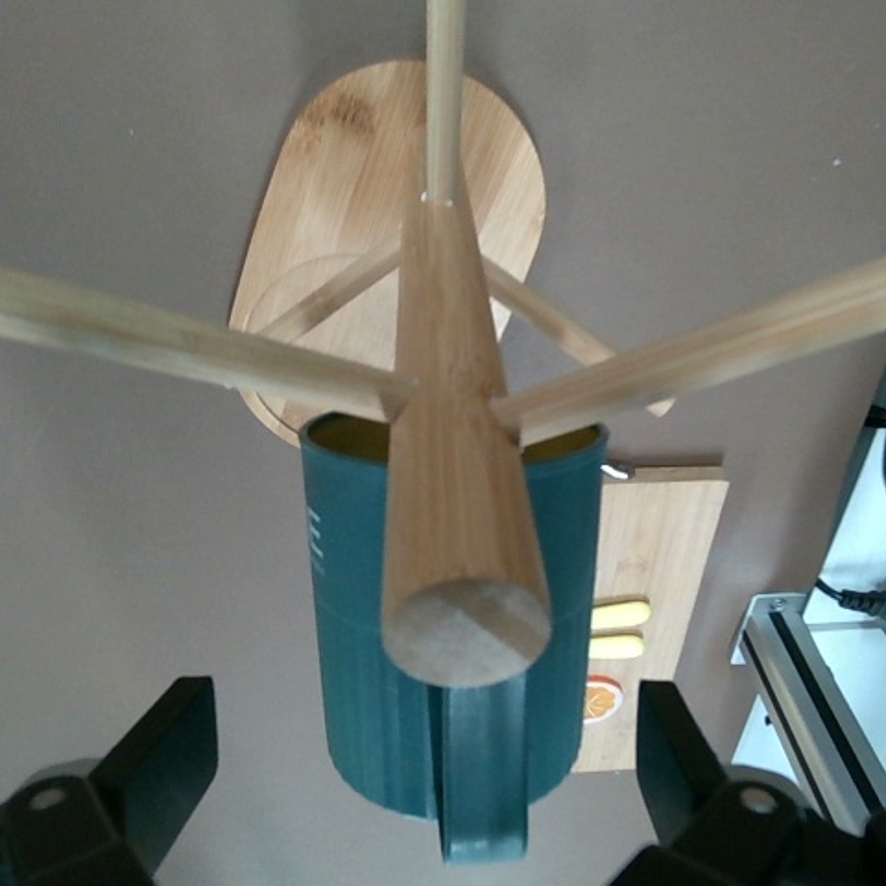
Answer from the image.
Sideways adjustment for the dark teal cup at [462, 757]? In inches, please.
Just about 0.3 in to the right.
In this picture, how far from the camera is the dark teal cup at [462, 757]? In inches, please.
Depth: 5.5 in.
